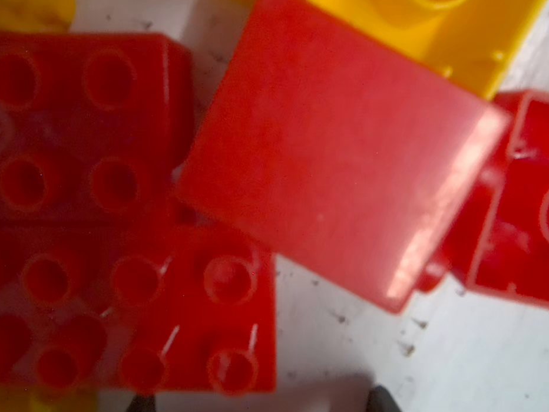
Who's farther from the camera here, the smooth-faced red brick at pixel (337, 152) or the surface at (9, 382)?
the surface at (9, 382)

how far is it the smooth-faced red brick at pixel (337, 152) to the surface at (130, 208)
3.6 centimetres

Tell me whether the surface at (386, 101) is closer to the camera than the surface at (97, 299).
yes

